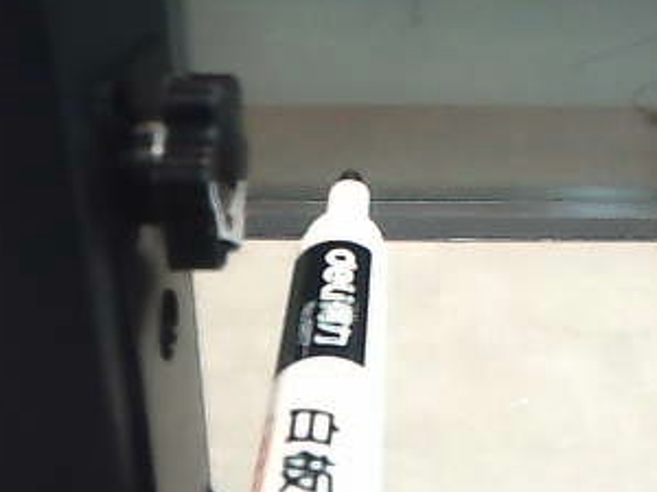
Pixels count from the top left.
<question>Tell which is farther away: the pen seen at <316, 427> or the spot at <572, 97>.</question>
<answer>the spot at <572, 97></answer>
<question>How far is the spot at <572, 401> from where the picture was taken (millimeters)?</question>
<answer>1489 millimeters</answer>
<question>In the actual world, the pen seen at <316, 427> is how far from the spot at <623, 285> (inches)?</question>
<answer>68.4 inches</answer>
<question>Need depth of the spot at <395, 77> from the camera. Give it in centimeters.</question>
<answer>178.2 centimeters</answer>
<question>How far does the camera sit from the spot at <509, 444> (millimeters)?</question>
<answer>1410 millimeters</answer>
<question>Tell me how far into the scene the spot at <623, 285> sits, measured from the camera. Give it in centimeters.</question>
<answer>177.2 centimeters</answer>
